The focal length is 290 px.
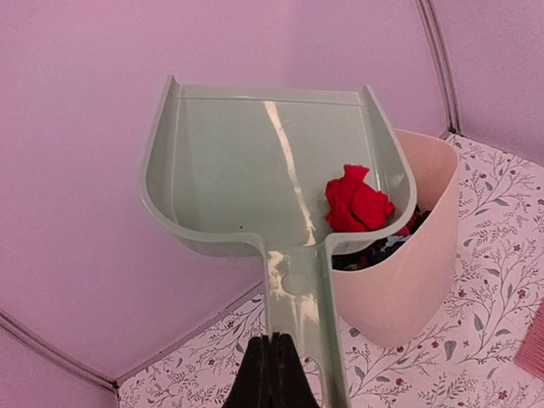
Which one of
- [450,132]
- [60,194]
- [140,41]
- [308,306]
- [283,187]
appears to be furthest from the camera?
[450,132]

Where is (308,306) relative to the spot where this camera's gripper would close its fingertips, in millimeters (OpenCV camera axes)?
(15, -11, 13)

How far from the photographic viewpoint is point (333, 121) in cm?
18.0

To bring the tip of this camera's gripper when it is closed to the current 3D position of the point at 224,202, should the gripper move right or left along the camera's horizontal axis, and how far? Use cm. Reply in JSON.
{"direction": "left", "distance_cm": 2.4}

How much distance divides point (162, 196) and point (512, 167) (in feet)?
2.260

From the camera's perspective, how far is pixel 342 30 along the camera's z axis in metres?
0.480

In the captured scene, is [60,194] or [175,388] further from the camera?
[175,388]

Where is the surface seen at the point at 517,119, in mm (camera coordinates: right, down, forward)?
(580, -189, 488)

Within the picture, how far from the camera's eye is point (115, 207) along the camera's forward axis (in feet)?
1.488

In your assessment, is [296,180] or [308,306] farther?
[296,180]

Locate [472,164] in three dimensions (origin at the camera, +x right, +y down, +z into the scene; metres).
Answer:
(0.468, -0.082, 0.554)

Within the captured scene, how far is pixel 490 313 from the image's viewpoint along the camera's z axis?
0.335 m

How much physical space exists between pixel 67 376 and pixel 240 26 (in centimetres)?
84.6

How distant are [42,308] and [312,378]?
56.2 cm

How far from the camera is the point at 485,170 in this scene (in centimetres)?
52.2

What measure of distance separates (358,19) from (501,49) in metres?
0.324

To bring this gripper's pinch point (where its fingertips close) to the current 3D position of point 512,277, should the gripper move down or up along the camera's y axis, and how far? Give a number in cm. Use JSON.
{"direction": "down", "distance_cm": 7.5}

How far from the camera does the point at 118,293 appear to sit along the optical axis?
517 millimetres

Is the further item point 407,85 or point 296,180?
point 407,85

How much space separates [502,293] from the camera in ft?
1.121

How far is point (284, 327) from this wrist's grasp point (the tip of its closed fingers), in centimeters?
1.1

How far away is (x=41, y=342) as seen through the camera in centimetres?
47.2

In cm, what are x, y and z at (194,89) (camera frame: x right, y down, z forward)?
(-5.1, -7.4, 18.1)

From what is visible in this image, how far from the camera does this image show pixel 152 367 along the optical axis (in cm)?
57.4

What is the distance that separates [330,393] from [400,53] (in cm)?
66.7

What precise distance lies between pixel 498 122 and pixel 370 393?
0.670 meters

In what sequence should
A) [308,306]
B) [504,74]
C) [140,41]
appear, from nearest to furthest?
[308,306]
[140,41]
[504,74]
